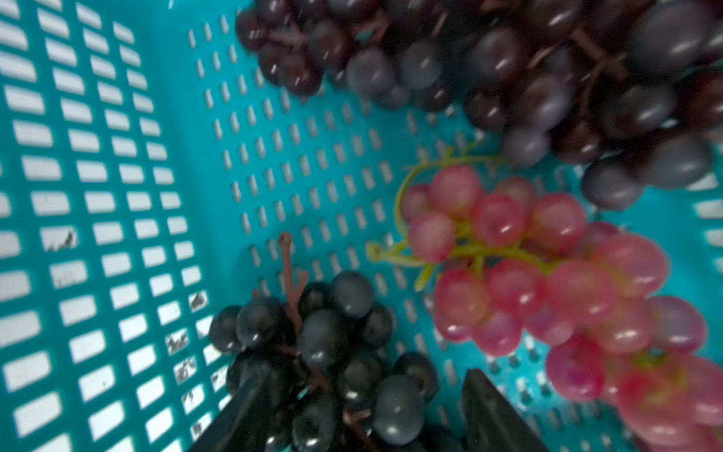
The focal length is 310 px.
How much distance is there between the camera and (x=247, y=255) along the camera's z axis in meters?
0.149

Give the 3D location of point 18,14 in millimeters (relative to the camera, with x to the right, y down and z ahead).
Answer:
(-111, -64, 99)

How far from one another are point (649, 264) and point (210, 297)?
166 millimetres

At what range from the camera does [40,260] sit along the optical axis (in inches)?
3.56

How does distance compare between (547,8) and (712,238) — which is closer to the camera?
(547,8)

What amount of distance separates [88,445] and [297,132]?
4.85 inches

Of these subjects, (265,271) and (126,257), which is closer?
(126,257)

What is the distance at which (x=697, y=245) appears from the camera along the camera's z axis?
0.124 meters

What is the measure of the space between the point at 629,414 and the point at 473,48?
12.4 centimetres

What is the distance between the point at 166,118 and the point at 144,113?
11 millimetres

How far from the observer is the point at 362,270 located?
0.473ft

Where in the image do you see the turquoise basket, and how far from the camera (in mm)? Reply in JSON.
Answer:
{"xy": [49, 177], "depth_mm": 97}

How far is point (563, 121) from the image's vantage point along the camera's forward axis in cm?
10.7

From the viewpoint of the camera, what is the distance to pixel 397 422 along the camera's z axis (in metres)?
0.104

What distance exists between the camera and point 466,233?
112mm

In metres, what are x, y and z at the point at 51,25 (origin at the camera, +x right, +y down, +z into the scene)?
(-0.109, -0.066, 0.108)

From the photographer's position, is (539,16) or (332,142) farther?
(332,142)

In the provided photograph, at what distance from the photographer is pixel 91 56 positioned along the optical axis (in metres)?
0.119
